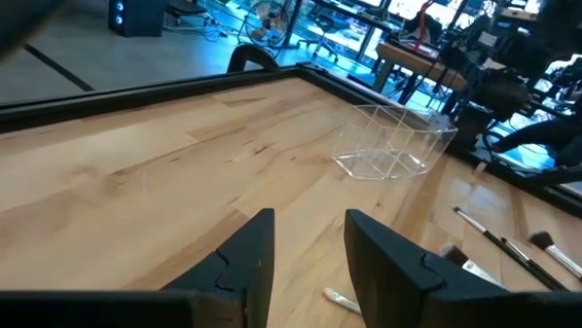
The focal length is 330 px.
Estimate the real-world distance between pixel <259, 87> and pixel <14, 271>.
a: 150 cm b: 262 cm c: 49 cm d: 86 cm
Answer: c
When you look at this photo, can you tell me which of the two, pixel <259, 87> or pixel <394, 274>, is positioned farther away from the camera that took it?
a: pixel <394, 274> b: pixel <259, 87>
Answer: b
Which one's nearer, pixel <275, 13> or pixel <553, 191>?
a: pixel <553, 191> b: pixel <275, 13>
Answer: a
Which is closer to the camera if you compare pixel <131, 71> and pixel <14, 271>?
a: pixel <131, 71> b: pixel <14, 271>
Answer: b
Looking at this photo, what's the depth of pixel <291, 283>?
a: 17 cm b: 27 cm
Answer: b
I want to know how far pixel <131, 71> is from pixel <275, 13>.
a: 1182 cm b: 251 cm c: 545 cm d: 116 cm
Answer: b
